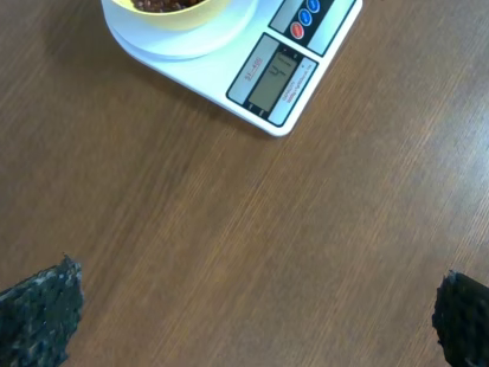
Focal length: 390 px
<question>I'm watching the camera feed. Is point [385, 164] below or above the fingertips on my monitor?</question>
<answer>Above.</answer>
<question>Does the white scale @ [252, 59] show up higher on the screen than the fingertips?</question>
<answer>Yes.</answer>
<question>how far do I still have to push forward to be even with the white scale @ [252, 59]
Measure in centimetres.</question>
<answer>Approximately 26.3 cm.</answer>
